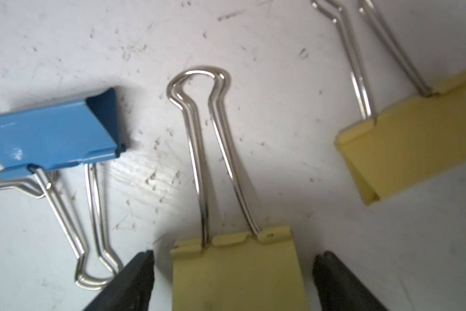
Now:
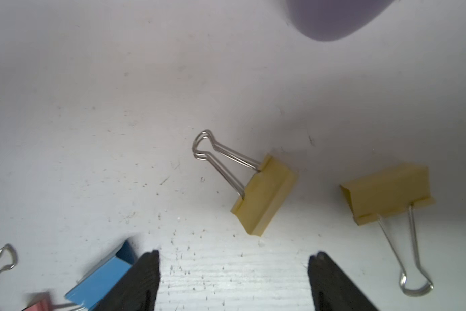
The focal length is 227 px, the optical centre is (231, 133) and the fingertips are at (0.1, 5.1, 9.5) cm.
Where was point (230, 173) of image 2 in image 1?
[363, 68]
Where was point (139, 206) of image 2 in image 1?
[158, 39]
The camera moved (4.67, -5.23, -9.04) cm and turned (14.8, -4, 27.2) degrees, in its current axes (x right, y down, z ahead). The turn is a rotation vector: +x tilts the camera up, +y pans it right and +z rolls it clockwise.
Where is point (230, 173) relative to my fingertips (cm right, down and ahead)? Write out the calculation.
Match in image 1: (363, 68)
Lens distortion: small
With the camera's turn undone = (363, 68) rotated by (-14.8, 4, -27.2) degrees = (344, 71)
Disparity in x = 344 - 230 = 114 px
Pixels from centre = 344 - 231 = 113 px
Depth = (focal length * move right - pixels from centre * move ahead) / disparity = (227 * 4.67 - 113 * (-9.04)) / 114 = (1060.09 - (-1021.52)) / 114 = 2081.61 / 114 = 18.3 cm
Right of the camera: about -0.1 cm
Down from the camera: about 2.9 cm
Offset = (right, down, depth) - fingertips = (-0.1, 2.9, 18.3) - (0.1, 5.1, 9.5) = (-0.2, -2.2, 8.8) cm
Between the fingers? no
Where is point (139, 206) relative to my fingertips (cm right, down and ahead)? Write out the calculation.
Match in image 1: (158, 39)
Lens distortion: small, but non-square pixels can throw off triangulation
Depth by eye: about 18.9 cm
Right of the camera: about -7.7 cm
Down from the camera: about 5.6 cm
Offset = (right, down, depth) - fingertips = (-7.7, 5.6, 18.9) - (0.1, 5.1, 9.5) = (-7.8, 0.5, 9.4) cm
Between the fingers? no
